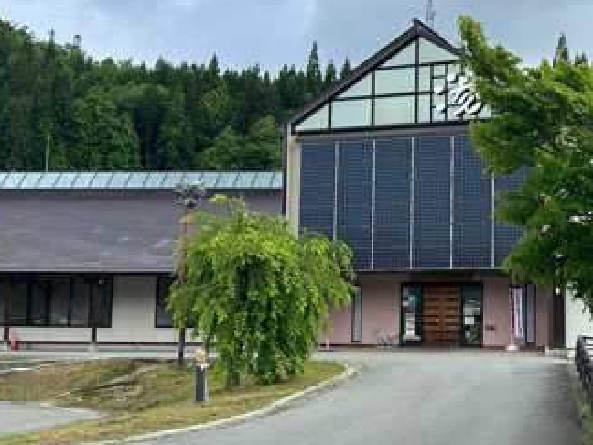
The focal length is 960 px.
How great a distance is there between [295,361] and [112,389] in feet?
21.4

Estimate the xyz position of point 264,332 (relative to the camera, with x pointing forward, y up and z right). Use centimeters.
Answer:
(2213, -248, -68)

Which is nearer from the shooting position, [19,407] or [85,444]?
[85,444]

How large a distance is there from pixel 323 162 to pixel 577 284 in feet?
95.4

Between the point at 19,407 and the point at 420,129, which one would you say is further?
the point at 420,129

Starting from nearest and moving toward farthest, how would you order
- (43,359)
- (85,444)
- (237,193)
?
(85,444), (43,359), (237,193)

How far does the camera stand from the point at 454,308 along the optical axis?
37830 millimetres

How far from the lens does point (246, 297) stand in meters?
22.0

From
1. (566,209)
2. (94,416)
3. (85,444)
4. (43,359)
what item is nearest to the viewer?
(566,209)

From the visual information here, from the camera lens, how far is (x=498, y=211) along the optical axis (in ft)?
34.6

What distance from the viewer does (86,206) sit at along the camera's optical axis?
46.3m

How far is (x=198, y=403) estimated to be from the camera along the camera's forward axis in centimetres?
2023

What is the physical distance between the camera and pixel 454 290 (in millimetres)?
37897

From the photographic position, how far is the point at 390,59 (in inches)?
1519

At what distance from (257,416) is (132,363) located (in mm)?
13094

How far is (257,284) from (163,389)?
546 cm

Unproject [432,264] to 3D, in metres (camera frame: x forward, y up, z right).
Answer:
(36.74, -1.63, 5.29)

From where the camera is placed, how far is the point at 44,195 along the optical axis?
47683 millimetres

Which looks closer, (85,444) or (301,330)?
(85,444)

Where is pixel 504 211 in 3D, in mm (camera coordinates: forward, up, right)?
(10324, 118, 2281)

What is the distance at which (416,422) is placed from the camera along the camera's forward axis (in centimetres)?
1700

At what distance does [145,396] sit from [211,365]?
2462 mm

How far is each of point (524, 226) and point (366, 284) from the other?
28852mm
